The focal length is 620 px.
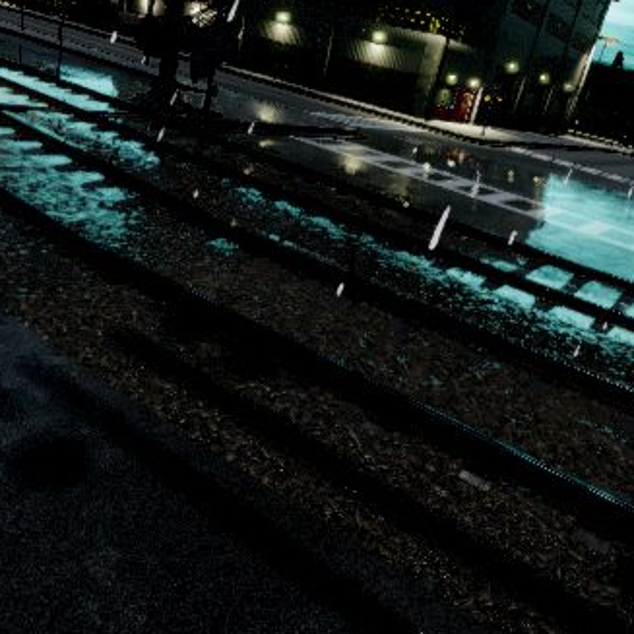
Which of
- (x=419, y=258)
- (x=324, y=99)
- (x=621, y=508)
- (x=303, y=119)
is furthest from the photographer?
(x=324, y=99)

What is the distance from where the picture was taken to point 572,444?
5102 mm

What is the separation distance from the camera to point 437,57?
36577 millimetres

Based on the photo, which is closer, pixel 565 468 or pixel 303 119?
pixel 565 468

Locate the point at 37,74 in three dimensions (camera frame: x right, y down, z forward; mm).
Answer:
(-7804, -6826, 17654)

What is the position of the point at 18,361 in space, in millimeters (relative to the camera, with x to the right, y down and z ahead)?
(-2299, 338, 4933)

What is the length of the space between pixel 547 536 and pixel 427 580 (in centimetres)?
92

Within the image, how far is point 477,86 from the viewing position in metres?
43.0

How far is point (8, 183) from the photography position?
863cm

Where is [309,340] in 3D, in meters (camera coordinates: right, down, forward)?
(-0.06, 0.22, 6.03)

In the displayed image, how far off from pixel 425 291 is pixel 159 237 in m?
3.51

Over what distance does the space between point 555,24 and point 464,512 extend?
55851 mm

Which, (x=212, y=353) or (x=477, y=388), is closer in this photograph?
(x=212, y=353)

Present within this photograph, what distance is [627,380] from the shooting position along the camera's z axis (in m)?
6.85

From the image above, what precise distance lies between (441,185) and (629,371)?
11217 mm

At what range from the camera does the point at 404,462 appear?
442cm

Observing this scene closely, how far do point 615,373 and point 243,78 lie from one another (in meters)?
38.3

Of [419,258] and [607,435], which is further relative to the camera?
[419,258]

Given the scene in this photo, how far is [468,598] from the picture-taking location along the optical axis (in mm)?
3508

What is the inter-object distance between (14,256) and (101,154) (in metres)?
5.64

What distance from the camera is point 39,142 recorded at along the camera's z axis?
10.7m

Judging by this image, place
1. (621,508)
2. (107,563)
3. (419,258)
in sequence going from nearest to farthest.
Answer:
(107,563) < (621,508) < (419,258)

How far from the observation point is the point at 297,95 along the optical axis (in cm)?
3684
